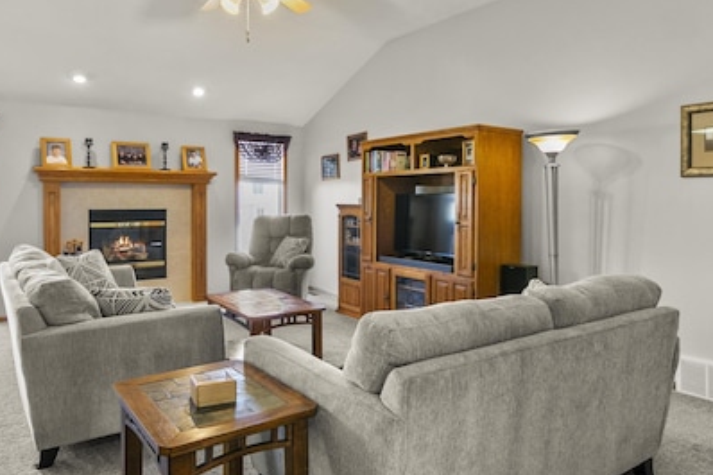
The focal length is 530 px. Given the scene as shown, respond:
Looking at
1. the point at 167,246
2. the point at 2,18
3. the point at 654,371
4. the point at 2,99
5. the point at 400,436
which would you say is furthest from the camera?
the point at 167,246

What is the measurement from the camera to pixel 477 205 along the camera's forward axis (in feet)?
14.7

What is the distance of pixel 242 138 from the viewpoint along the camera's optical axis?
7.02m

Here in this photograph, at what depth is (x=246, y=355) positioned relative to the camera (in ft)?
6.93

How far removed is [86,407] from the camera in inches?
100.0

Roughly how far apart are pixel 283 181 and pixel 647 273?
4.83 m

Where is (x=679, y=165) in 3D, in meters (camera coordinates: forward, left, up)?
(3.79, -2.20, 0.49)

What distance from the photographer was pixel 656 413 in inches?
96.2

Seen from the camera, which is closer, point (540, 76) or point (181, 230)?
point (540, 76)

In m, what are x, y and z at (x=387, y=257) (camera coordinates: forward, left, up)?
(5.55, -0.31, -0.20)

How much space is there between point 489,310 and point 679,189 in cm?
268

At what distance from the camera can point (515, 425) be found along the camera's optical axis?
1.80m

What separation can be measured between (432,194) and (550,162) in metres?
1.23

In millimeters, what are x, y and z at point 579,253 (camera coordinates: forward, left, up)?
(4386, -1775, -127)

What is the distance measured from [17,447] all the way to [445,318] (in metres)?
2.41

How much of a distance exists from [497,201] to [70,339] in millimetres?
3443

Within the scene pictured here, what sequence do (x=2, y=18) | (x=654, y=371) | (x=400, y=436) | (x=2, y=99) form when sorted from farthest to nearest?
(x=2, y=99)
(x=2, y=18)
(x=654, y=371)
(x=400, y=436)

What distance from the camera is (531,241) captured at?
4.77m

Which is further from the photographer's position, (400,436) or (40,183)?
(40,183)

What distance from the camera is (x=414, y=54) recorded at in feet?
18.8

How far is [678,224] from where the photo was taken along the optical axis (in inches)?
150

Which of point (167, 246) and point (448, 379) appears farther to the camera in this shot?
point (167, 246)

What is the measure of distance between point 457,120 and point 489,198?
3.71ft
